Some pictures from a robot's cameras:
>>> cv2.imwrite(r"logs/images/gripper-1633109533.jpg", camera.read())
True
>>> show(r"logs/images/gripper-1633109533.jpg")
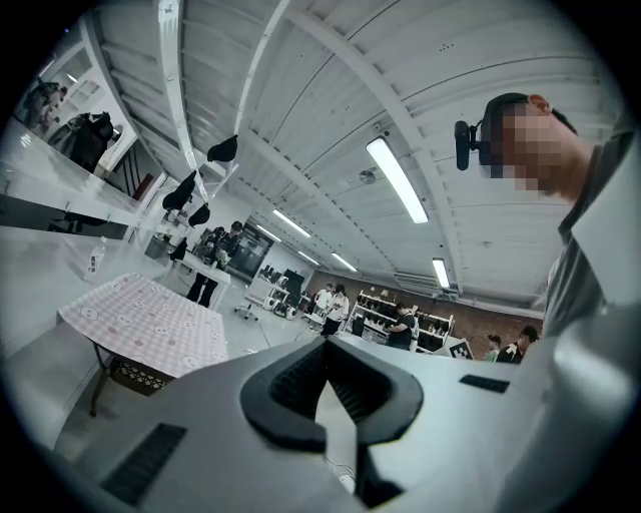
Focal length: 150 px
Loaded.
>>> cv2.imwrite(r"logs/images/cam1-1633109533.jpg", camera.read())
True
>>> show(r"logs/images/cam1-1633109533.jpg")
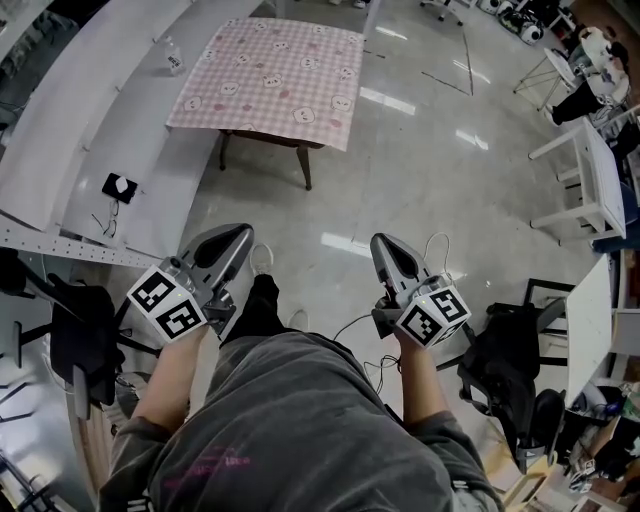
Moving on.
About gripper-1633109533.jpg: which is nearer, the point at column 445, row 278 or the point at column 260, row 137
The point at column 260, row 137.

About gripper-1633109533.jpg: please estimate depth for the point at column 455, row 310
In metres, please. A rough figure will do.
2.9 m.

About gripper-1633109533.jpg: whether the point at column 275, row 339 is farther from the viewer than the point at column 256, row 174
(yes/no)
No.

